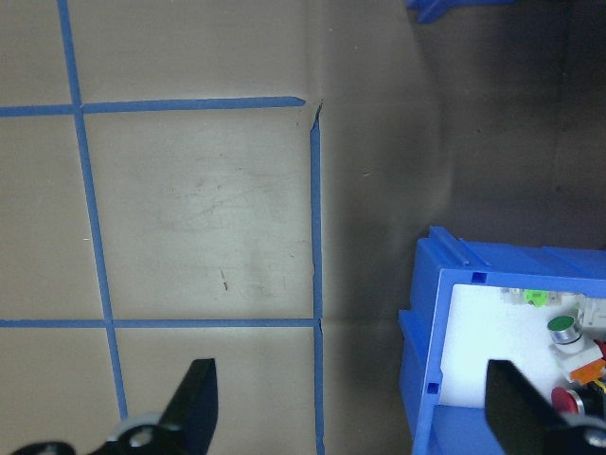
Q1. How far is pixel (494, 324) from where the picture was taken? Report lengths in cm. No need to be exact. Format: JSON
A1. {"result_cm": 45}

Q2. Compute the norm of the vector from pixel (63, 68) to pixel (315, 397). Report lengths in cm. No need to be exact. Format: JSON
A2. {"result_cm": 44}

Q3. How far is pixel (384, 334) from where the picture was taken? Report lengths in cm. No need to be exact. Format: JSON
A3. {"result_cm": 49}

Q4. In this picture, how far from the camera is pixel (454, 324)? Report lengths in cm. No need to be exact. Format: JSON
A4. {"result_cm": 46}

